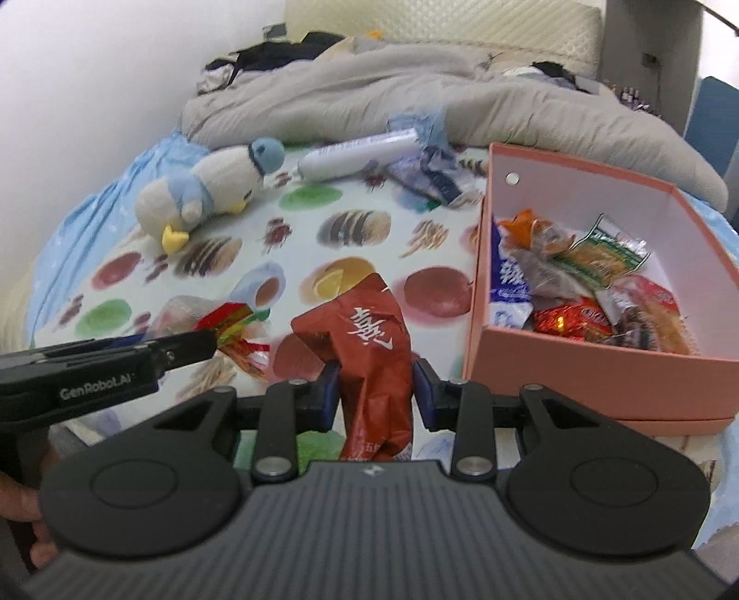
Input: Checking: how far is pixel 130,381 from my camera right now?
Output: 109 millimetres
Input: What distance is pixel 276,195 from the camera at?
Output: 588 millimetres
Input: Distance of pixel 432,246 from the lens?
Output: 456 millimetres
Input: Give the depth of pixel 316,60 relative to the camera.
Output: 1057 millimetres
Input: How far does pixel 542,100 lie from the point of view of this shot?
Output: 644 millimetres
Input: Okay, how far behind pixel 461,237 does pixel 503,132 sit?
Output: 200 millimetres
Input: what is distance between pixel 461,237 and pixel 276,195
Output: 335 millimetres
